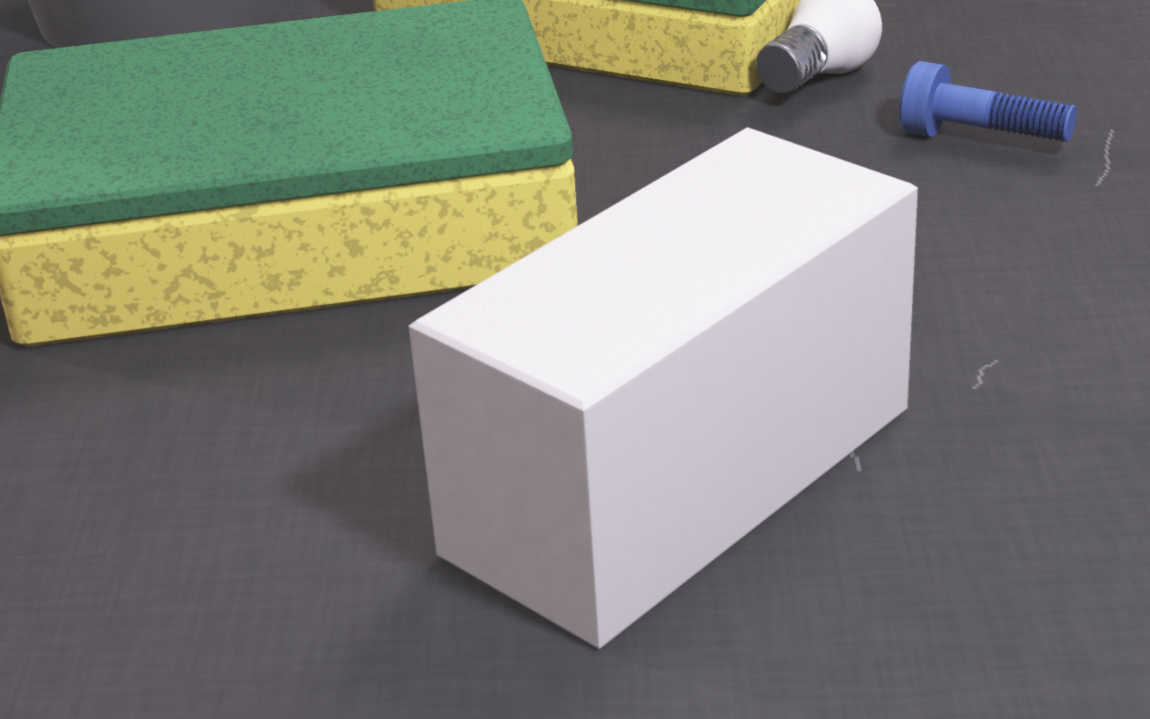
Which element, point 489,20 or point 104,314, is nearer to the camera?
point 104,314

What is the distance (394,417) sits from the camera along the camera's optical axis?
33.5 centimetres

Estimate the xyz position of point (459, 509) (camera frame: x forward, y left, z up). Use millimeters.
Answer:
(291, 17, -23)

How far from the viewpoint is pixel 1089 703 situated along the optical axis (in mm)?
268

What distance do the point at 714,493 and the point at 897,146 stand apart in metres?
0.143

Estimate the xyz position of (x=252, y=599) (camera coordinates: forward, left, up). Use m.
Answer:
(0.296, 0.049, -0.037)

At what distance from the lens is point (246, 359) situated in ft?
1.159

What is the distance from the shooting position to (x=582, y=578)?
276 mm

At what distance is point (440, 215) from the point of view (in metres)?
0.358

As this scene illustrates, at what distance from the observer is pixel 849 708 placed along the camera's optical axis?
269mm

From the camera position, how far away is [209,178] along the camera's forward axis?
34.8 centimetres

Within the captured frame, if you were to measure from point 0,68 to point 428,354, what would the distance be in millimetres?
234

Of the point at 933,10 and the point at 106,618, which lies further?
the point at 933,10

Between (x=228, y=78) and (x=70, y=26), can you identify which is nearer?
(x=228, y=78)

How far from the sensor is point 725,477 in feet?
0.955
